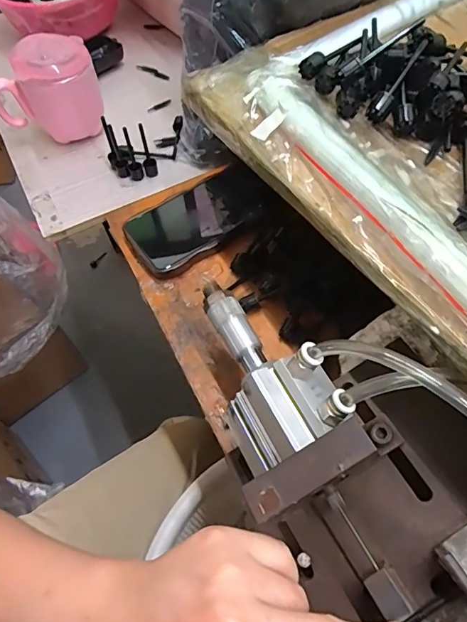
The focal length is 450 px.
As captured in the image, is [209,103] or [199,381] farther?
[199,381]

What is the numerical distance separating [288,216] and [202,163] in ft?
0.43

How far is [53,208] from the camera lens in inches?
18.45

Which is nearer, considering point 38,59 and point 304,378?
point 304,378

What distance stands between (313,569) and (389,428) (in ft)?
0.32

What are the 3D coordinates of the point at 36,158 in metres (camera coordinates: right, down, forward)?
(-0.229, -0.179, 0.513)

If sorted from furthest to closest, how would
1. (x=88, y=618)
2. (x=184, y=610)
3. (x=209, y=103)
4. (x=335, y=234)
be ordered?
(x=209, y=103) > (x=335, y=234) > (x=88, y=618) > (x=184, y=610)

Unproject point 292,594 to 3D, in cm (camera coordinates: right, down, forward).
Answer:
(2.8, 13.3, 21.9)

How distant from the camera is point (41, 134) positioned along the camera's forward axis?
51.4cm

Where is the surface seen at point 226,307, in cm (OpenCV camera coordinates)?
(-0.5, -0.3, 31.0)

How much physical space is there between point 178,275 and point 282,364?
7.08 inches

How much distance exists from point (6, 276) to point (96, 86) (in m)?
0.43

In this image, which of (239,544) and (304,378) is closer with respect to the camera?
(239,544)

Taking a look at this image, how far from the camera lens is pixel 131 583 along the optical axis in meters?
0.22

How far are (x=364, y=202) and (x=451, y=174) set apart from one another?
67 mm

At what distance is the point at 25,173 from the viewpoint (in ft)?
1.66

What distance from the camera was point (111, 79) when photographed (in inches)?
23.07

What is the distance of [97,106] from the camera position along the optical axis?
1.707 ft

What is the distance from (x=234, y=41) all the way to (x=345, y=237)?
0.25 meters

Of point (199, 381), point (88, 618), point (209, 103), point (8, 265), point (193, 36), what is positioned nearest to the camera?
point (88, 618)

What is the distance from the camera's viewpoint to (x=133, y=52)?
61.1 centimetres

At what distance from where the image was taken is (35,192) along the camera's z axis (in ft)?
1.58

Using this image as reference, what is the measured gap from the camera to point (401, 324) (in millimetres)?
322
